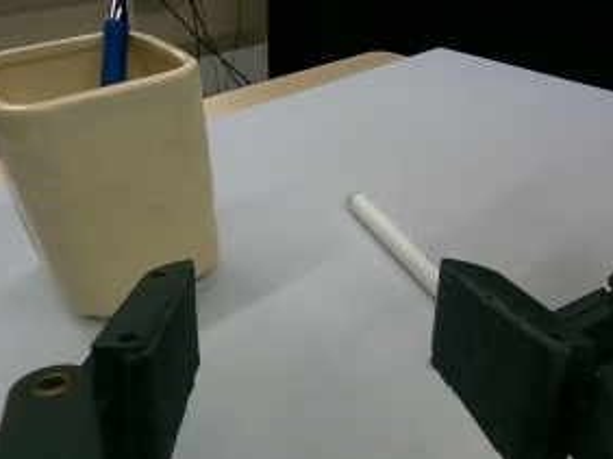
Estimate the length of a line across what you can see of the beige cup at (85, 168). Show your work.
Physical size ≈ 8.4 cm
Endpoints: (13, 199), (203, 119)
Size in pixels = √((203 - 13)² + (199 - 119)²) = 206 px
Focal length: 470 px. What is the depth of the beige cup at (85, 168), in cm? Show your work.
Distance from the camera = focal length · physical size / size in pixels = 470 · 8.4 / 206 = 19.2 cm
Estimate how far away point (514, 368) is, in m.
0.076
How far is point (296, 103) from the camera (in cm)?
45.6
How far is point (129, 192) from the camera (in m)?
0.194
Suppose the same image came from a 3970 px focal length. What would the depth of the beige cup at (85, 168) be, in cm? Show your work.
Distance from the camera = focal length · physical size / size in pixels = 3970 · 8.4 / 206 = 161.9 cm
